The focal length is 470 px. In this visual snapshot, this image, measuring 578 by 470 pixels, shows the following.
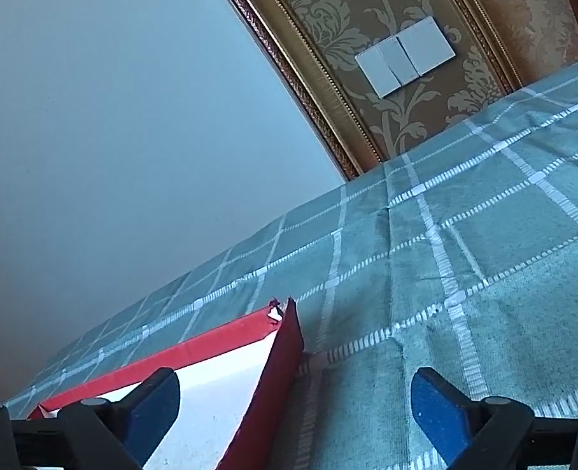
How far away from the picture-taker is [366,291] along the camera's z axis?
1.056 ft

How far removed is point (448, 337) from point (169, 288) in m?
0.543

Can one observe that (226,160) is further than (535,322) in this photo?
Yes

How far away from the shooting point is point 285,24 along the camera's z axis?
2.529ft

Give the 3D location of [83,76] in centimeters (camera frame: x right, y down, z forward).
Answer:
(-40.0, -31.3, 83.7)

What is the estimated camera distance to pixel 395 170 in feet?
1.779

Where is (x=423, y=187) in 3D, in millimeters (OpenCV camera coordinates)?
(126, -45, 435)

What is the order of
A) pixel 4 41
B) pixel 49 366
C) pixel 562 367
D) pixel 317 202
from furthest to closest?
pixel 4 41, pixel 49 366, pixel 317 202, pixel 562 367

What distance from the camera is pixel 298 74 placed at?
786 millimetres

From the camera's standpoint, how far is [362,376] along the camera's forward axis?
0.238 meters

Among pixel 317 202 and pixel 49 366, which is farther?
pixel 49 366

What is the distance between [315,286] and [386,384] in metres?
0.167

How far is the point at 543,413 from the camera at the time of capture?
148mm

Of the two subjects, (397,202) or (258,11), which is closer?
(397,202)

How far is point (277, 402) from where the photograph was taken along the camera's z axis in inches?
9.58

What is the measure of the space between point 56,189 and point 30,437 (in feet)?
3.022

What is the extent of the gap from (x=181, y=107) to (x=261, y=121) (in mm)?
154

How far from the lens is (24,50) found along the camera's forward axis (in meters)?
0.819

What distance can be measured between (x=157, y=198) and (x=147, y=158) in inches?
3.12

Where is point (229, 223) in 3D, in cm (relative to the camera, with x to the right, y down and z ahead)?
(-11.4, -2.3, 91.3)

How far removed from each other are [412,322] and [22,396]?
688 mm

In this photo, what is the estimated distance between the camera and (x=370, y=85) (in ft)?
2.655

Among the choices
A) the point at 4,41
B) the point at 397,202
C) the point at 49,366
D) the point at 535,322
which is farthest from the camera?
the point at 4,41
